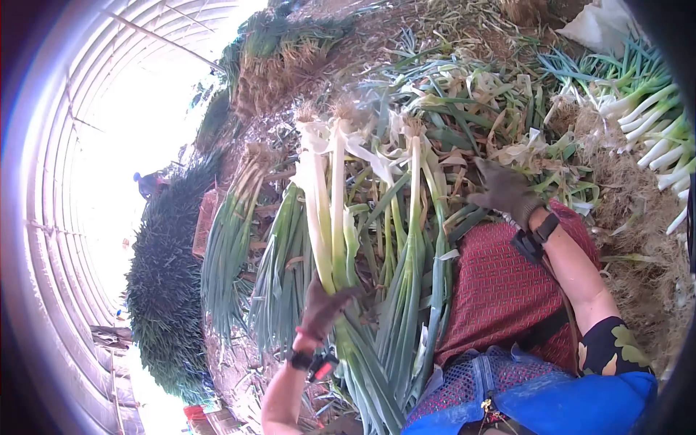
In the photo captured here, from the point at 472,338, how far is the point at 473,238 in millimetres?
228

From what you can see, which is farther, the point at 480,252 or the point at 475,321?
the point at 480,252

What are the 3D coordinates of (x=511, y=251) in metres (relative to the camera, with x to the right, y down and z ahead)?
(0.297, 0.056, 0.379)

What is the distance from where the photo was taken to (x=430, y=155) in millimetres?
646

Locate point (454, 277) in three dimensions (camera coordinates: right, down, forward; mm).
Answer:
(207, 123, 472)

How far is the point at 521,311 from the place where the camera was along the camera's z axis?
32.4 cm

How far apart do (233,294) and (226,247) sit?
0.245 metres

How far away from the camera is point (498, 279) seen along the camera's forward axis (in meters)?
0.376

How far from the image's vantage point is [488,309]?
0.371 m

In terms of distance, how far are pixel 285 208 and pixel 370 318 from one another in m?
0.447

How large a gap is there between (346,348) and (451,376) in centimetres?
20.2

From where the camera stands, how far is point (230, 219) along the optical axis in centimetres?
97.1

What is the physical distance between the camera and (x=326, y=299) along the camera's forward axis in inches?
14.57

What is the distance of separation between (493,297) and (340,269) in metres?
0.308

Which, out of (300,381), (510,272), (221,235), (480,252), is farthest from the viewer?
(221,235)

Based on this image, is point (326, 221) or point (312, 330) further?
point (326, 221)

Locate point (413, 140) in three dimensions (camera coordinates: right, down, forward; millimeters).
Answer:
(151, -252, 638)

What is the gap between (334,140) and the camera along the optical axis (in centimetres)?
41.2

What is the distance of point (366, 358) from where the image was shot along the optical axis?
36.6 cm

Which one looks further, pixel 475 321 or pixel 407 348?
pixel 407 348

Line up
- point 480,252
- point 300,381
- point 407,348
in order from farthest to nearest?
1. point 407,348
2. point 480,252
3. point 300,381

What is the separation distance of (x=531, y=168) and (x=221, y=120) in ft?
11.862

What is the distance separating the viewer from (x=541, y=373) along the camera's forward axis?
0.163 meters
